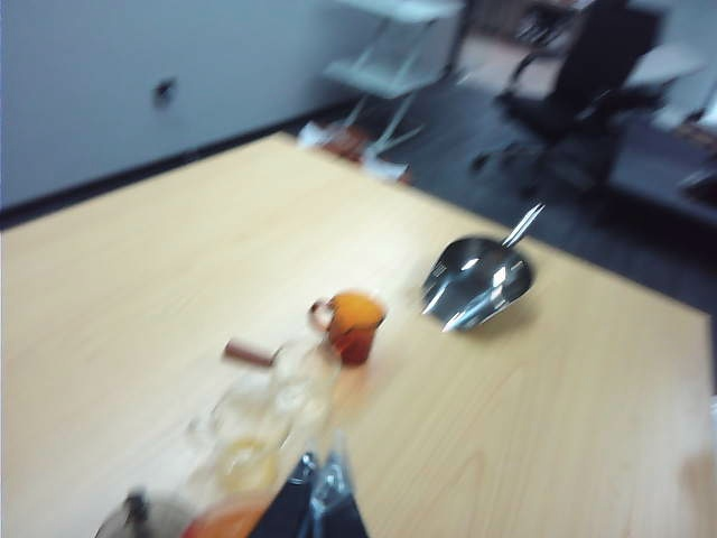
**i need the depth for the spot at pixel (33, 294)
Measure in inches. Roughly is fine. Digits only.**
21

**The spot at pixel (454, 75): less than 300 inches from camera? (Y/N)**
Y

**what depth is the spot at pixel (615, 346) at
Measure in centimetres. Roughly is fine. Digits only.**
66

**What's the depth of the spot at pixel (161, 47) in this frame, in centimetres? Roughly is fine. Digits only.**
208

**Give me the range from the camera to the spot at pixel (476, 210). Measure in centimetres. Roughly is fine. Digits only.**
274

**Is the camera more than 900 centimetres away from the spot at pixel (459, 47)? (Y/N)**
N

